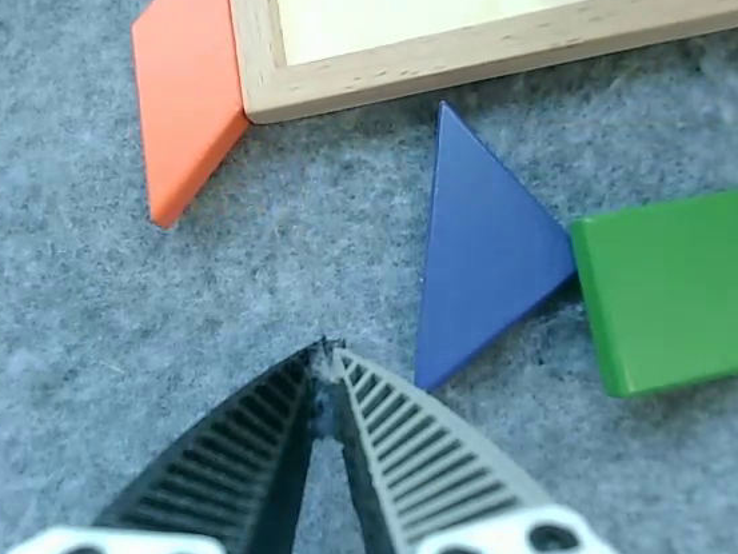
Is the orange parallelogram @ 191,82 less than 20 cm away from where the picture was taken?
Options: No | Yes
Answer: Yes
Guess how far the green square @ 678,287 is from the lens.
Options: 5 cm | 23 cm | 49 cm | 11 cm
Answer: 11 cm
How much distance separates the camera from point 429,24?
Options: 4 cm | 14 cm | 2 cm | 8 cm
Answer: 14 cm
